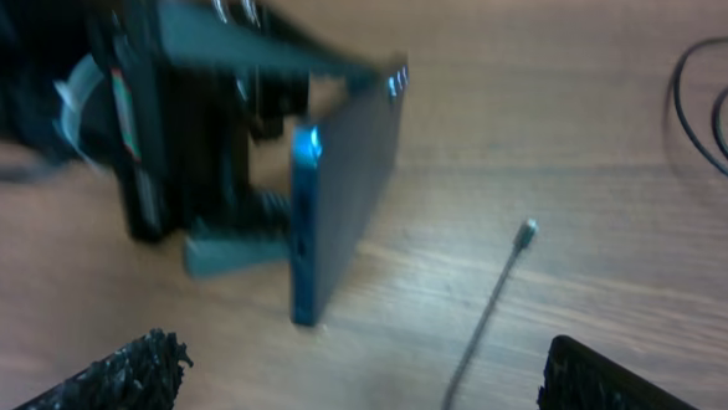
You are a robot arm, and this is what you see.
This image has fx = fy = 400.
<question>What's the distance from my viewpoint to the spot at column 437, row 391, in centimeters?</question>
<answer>The spot at column 437, row 391 sits about 33.0cm away.</answer>
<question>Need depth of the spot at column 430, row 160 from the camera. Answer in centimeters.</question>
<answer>Estimated at 39.7cm.</answer>
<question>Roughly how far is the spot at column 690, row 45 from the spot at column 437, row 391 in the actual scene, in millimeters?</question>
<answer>About 421mm, straight-line.</answer>
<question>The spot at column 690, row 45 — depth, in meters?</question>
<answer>I'd say 0.403m.</answer>
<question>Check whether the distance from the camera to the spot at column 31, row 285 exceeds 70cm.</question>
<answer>no</answer>
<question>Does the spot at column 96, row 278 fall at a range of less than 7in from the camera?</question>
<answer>no</answer>
